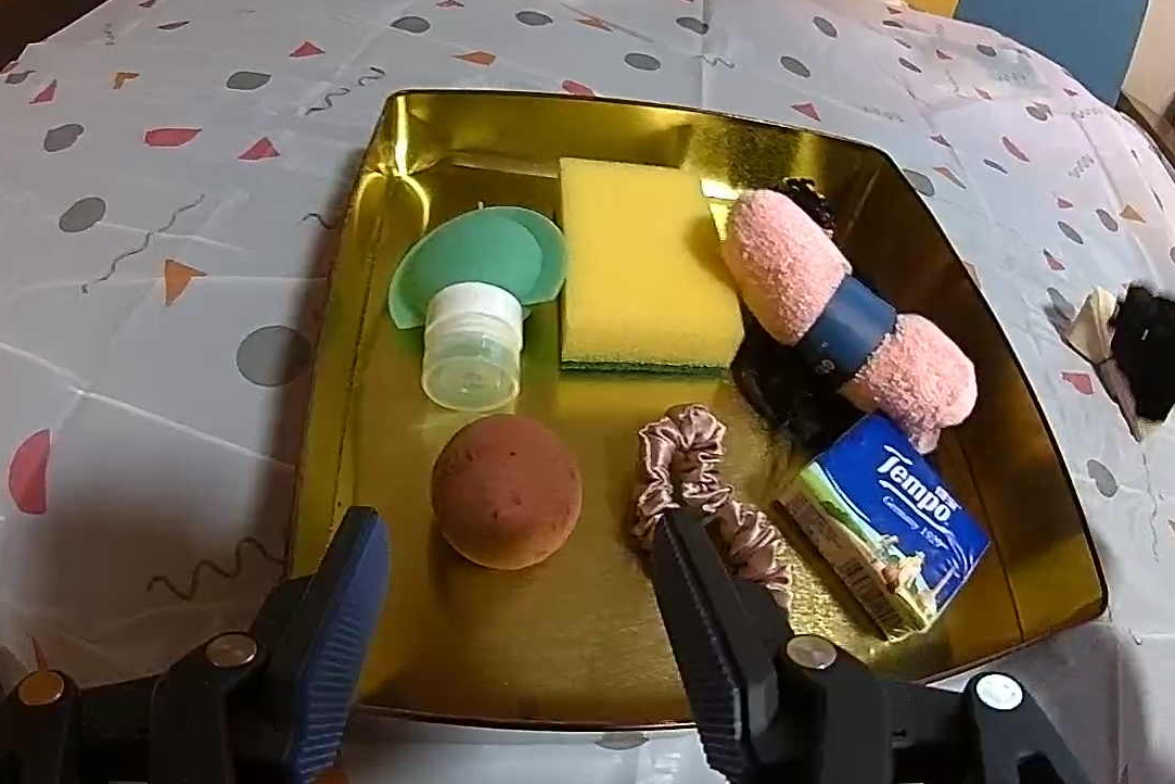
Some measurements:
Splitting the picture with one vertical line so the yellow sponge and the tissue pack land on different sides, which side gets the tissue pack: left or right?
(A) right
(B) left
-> (A) right
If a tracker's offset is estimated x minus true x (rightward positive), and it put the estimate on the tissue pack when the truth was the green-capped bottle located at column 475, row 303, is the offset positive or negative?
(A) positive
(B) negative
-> (A) positive
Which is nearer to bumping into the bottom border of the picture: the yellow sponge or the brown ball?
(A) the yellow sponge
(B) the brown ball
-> (B) the brown ball
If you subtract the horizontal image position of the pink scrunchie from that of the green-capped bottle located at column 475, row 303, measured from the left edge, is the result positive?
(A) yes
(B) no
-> (B) no
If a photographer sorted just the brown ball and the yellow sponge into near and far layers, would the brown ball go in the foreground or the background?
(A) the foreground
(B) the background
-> (A) the foreground
